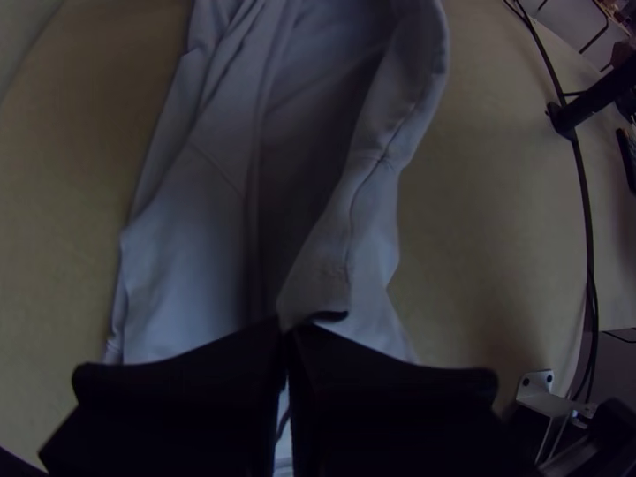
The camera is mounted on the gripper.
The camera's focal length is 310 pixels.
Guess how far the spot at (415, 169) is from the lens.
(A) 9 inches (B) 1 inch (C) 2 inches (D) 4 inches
A
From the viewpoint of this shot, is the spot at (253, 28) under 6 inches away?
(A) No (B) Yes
A
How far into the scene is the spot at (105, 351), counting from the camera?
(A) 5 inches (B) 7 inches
B
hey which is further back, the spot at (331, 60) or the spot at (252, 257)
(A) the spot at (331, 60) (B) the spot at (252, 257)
A
